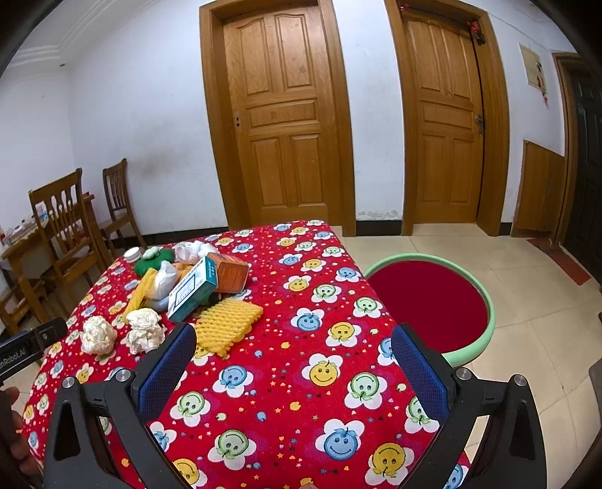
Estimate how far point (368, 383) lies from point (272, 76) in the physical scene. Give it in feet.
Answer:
6.2 feet.
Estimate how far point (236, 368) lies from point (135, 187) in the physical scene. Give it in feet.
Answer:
7.2 feet.
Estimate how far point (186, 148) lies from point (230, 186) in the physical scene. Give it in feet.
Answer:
1.6 feet.
